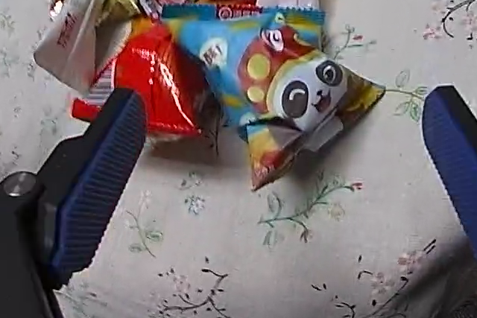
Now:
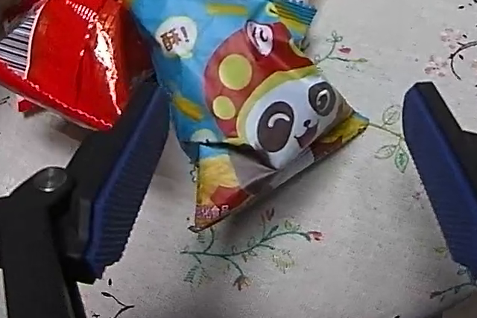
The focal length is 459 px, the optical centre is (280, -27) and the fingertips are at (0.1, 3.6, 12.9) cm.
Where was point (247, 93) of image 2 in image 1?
[269, 80]
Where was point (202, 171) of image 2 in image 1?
[251, 145]
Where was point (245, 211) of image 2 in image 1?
[300, 176]
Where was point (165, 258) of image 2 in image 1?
[246, 229]
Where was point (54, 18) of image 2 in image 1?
[125, 64]
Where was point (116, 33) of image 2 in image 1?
[172, 62]
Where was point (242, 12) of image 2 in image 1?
[257, 24]
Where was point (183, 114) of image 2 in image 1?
[230, 106]
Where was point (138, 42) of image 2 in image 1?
[191, 65]
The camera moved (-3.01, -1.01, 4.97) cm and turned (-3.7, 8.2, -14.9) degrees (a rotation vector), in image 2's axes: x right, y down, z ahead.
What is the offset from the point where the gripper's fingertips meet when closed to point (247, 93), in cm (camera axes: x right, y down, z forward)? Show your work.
Same point in image 1: (269, 80)
Lens distortion: small
Without the rotation = (269, 80) rotated by (3.7, -8.2, 14.9) degrees = (180, 36)
Parallax in x = 180 - 247 = -67 px
Pixels from centre = 180 - 280 = -100 px
Depth = (focal length · move right - pixels from centre · move ahead) / parallax = (459 · (-3.01) - (-100) · 4.97) / (-67) = (-1381.59 - (-497)) / (-67) = -884.59 / (-67) = 13.2 cm
Right of the camera ≈ -1.0 cm
Down from the camera ≈ 3.6 cm
From the fingertips = (right, down, depth) - fingertips = (-1.0, 3.6, 13.2) - (0.1, 3.6, 12.9) = (-1.1, 0.0, 0.3) cm
Is that point where the fingertips would close? yes
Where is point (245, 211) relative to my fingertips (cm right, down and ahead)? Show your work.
Same point in image 1: (300, 176)
Lens distortion: too large to triangulate
Depth by eye ≈ 15.9 cm
Right of the camera ≈ -1.4 cm
Down from the camera ≈ 9.1 cm
From the fingertips = (right, down, depth) - fingertips = (-1.4, 9.1, 15.9) - (0.1, 3.6, 12.9) = (-1.5, 5.5, 3.0) cm
Is that point where the fingertips would close? no
